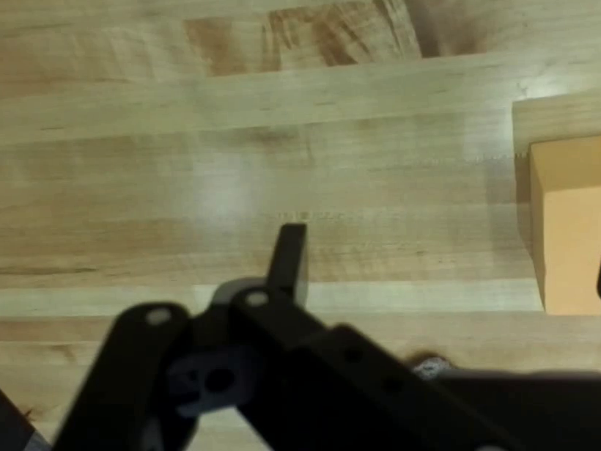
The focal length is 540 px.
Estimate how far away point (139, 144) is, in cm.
26.2
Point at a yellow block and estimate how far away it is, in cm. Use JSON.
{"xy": [586, 184], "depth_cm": 20.5}
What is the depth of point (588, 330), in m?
0.311
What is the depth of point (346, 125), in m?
0.244
